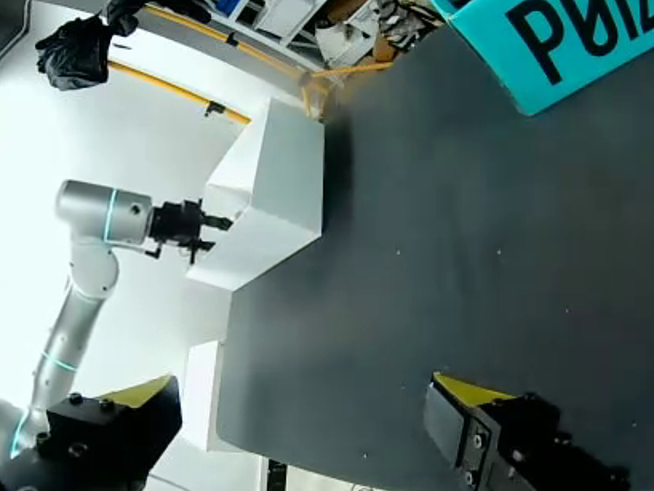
> Which one is closer up, the point at x=181, y=362 or the black table at x=307, y=413? Reply in plain English.
The black table at x=307, y=413, it seems.
> Which one is closer up, the point at x=115, y=331 or the point at x=350, y=37? Reply in plain English.
The point at x=115, y=331, it seems.
> Which one is closer up, the point at x=549, y=389 or the point at x=147, y=99? Reply in plain English.
The point at x=549, y=389, it seems.
> Does the gap between the lens and the point at x=160, y=290 exceed 12 feet? Answer yes or no.
no
> Depth estimate for the point at x=155, y=307, please. [feet] Roughly is fine. Reply in plain English.
Its depth is about 5 feet.
> What's the as-the-crow-flies distance from the point at x=549, y=389 to the black table at x=307, y=413? [feet] Roughly is fine. Reply in plain English.
approx 1 foot
